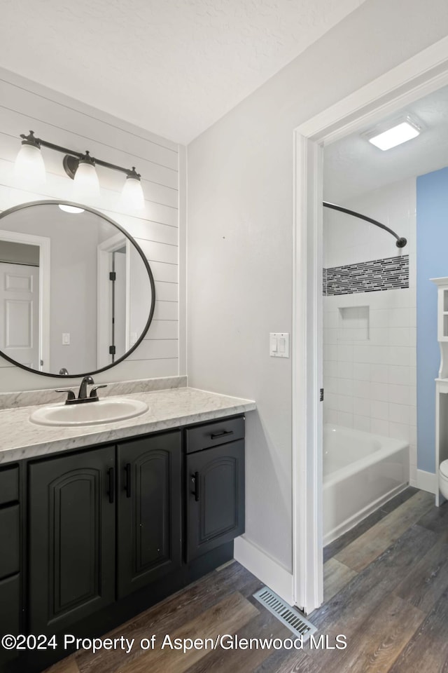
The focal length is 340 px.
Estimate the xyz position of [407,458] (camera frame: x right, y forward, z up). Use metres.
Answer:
(1.43, 2.63, -0.95)

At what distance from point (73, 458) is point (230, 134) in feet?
5.87

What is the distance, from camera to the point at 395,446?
102 inches

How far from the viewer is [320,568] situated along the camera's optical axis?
4.91 feet

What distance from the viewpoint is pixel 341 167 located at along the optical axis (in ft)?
8.11

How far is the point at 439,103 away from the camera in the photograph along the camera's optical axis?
5.79 feet

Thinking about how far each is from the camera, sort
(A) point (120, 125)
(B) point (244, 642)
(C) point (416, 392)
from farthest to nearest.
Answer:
(C) point (416, 392), (A) point (120, 125), (B) point (244, 642)

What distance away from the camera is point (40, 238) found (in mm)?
1715

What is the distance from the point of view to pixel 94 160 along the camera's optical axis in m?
1.83

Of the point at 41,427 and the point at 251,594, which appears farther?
the point at 251,594

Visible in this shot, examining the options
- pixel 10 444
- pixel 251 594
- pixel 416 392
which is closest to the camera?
pixel 10 444

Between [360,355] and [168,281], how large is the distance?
6.09ft

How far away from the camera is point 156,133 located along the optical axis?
2.10 m

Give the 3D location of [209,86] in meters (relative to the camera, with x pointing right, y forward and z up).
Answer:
(-0.07, 1.71, 1.27)

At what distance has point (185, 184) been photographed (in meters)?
2.22

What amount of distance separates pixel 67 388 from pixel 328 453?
219 cm

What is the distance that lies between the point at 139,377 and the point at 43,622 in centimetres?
116

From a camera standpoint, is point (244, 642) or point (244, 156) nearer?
point (244, 642)

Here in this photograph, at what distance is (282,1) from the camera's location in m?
1.28

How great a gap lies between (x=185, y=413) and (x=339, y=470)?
1.25m

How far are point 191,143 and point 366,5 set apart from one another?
3.89 ft

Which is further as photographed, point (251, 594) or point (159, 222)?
point (159, 222)

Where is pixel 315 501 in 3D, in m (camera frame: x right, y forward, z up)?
(0.40, 1.49, -0.73)
